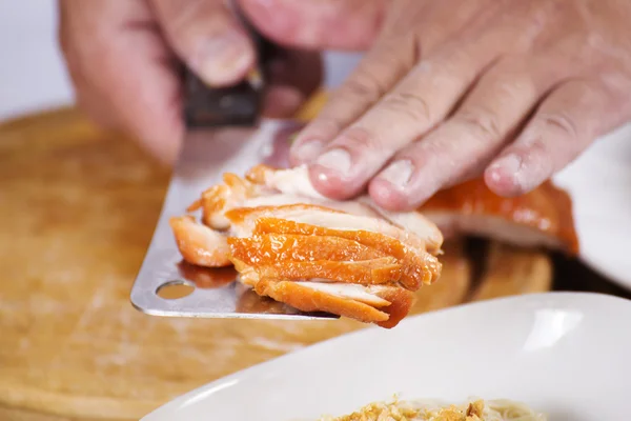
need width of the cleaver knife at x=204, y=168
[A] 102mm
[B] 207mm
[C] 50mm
A
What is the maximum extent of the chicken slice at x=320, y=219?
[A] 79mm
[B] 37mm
A
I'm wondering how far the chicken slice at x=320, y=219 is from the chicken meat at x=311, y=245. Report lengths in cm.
1.9cm.
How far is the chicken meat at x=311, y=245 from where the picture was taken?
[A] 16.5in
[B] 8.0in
A
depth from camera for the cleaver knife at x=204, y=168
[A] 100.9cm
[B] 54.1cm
B
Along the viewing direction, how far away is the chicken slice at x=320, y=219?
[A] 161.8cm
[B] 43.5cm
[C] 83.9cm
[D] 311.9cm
B
